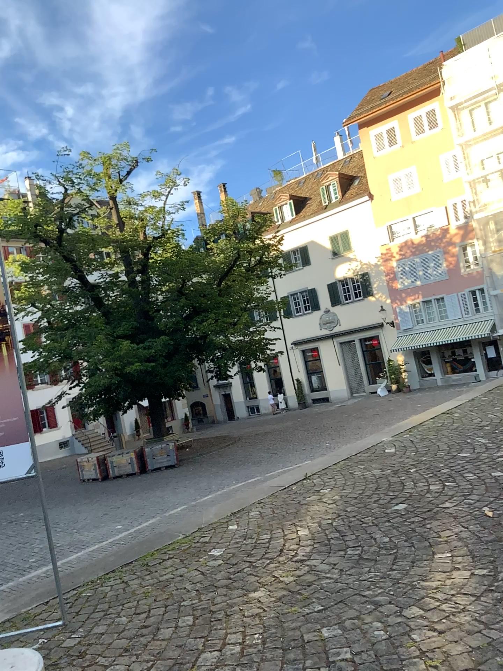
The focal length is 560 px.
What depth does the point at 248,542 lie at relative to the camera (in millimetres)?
3879

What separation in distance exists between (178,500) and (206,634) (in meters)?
2.30

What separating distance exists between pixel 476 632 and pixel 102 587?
2224 mm

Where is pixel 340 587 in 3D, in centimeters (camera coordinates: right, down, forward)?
(47, 135, 293)

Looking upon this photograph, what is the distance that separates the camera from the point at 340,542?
3561 millimetres

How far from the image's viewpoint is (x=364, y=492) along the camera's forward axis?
447 cm

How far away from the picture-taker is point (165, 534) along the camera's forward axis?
4.27m

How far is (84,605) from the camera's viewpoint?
3.31 m

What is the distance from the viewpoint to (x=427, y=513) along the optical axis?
377 cm

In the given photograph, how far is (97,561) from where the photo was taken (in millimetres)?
3680

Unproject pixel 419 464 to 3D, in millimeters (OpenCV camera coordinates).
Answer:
(1485, 1192, 4930)

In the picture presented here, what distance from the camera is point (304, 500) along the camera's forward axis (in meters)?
4.57

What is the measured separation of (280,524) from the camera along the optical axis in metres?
4.13

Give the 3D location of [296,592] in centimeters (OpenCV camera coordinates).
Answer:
(24, 140, 297)
